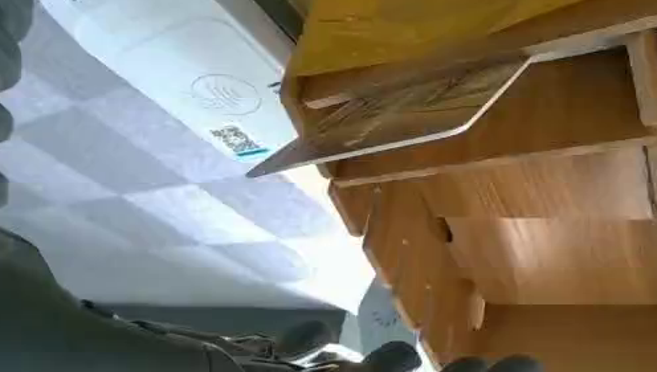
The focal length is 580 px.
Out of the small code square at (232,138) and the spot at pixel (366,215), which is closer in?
The spot at pixel (366,215), it seems.
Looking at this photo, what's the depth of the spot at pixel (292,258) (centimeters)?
The spot at pixel (292,258) sits about 304.4 centimeters away.
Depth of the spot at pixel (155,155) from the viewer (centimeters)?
Estimated at 236.7 centimeters.
